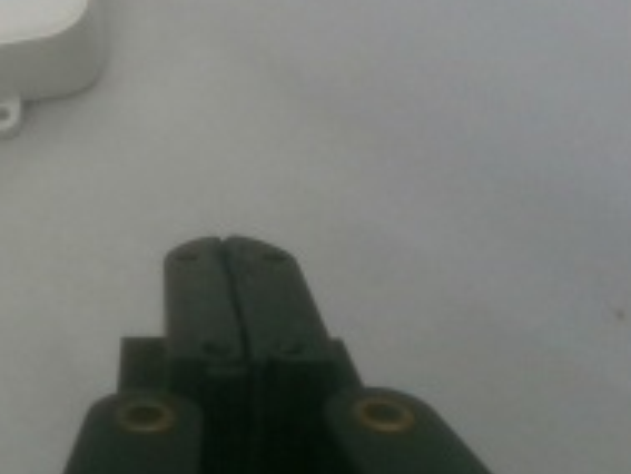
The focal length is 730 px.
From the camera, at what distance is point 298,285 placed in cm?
10.3

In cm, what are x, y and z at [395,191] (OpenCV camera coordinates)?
(1.9, -1.1, 19.2)

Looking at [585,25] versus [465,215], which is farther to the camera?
[585,25]

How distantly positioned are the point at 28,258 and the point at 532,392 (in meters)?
0.123

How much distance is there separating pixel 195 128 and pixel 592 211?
101mm

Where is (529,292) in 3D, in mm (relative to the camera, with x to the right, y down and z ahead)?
(49, 13, 186)

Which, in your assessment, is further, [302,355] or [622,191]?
[622,191]

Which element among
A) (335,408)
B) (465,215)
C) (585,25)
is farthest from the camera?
(585,25)

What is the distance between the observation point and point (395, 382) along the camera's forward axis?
0.573 feet

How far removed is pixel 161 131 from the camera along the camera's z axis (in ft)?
0.623

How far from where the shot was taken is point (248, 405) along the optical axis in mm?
81

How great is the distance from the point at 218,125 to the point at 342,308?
5.8cm

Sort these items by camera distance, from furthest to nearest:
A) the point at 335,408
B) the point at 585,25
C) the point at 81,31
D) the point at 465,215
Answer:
the point at 585,25 > the point at 465,215 > the point at 81,31 > the point at 335,408

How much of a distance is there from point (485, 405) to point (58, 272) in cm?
10.5

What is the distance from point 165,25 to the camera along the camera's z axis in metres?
0.201

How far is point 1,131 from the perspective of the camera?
18.0 cm

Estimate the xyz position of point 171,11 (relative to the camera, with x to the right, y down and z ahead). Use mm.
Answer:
(-41, -64, 203)

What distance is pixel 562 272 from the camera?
0.189 m

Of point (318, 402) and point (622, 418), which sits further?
point (622, 418)

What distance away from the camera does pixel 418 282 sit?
0.184 m

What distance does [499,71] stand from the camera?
208 millimetres

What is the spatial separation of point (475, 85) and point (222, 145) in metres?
0.069
